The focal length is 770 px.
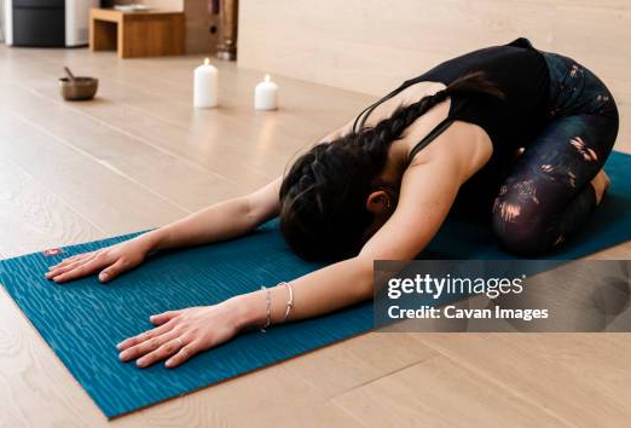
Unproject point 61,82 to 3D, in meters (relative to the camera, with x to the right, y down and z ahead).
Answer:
(-1.09, -0.56, 3.29)

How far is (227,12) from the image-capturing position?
15.4ft

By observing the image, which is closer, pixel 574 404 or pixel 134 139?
pixel 574 404

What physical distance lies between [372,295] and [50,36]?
4.16 m

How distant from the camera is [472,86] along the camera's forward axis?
1.55 m

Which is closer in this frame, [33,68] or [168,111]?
[168,111]

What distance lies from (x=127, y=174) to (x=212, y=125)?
0.77 metres

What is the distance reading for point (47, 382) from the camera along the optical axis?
1.18 metres

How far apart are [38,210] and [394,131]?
3.13ft

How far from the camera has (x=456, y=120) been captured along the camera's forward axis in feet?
4.98

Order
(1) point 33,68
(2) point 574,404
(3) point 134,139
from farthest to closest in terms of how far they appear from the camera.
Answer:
(1) point 33,68
(3) point 134,139
(2) point 574,404

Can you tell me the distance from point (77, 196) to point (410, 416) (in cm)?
125

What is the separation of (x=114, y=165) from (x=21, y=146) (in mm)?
384

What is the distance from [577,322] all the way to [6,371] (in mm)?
1027

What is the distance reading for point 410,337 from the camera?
4.56 feet

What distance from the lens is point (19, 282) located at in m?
1.50

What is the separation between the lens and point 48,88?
3565 mm

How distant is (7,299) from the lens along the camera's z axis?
1.44 m

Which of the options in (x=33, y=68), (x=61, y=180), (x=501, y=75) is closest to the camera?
(x=501, y=75)

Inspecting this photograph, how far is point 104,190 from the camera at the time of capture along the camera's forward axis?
6.95 ft

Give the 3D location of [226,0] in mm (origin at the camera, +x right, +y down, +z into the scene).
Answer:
(-541, -1298, 4671)

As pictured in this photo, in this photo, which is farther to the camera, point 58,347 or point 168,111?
point 168,111

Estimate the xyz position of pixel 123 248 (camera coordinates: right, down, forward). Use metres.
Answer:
(-0.39, 0.07, 1.56)
